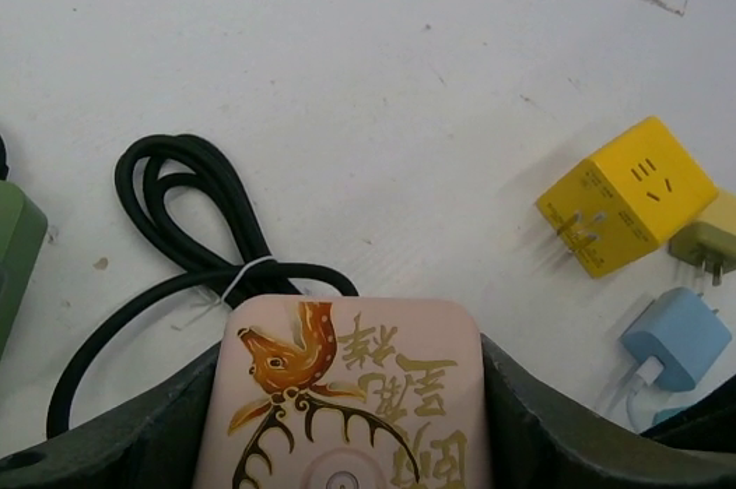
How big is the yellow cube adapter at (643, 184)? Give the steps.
Real size ≈ 8.0 cm
Endpoints: (568, 245), (686, 151)
Size in pixels = √((686 - 568)² + (245 - 151)²) = 151 px
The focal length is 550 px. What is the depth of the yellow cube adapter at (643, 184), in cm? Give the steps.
Depth = focal length × real size / size in pixels = 550 × 8.0 / 151 = 29.1 cm
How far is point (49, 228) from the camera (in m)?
0.260
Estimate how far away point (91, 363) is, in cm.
24.4
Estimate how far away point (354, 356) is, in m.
0.107
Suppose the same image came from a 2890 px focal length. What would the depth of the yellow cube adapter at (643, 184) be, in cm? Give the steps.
Depth = focal length × real size / size in pixels = 2890 × 8.0 / 151 = 153.1 cm
